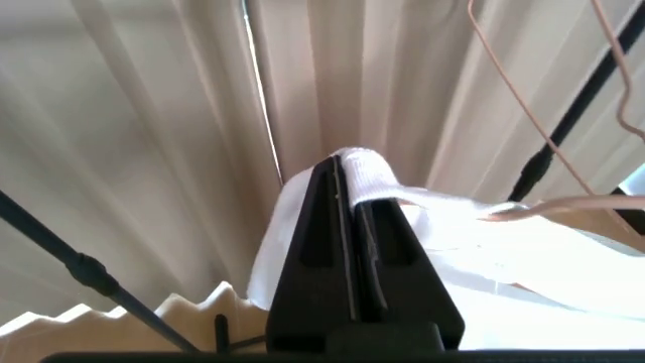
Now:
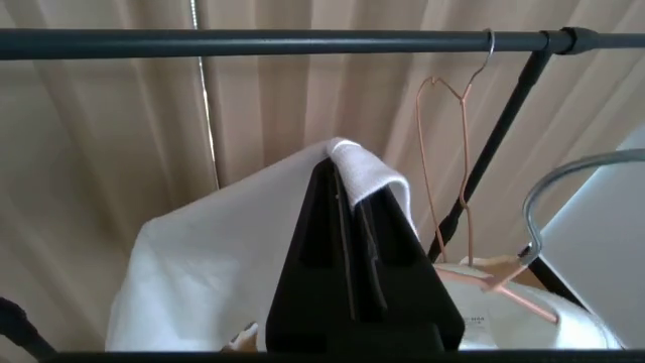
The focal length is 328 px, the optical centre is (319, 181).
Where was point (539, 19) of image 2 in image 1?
out of view
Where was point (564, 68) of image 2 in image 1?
out of view
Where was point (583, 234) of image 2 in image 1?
out of view
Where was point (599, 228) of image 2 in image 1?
out of view
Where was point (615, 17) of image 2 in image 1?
out of view
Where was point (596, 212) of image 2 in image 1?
out of view
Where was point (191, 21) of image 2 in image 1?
out of view
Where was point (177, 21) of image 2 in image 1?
out of view
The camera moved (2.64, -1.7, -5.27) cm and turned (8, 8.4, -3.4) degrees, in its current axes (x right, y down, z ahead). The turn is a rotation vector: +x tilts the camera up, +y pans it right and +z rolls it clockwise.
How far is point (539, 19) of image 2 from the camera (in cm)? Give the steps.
Match in image 1: out of view, so can't triangulate
Depth by eye ≈ 56.1 cm
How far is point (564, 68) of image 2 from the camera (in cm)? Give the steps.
Match in image 1: out of view, so can't triangulate
Depth by eye ≈ 65.2 cm
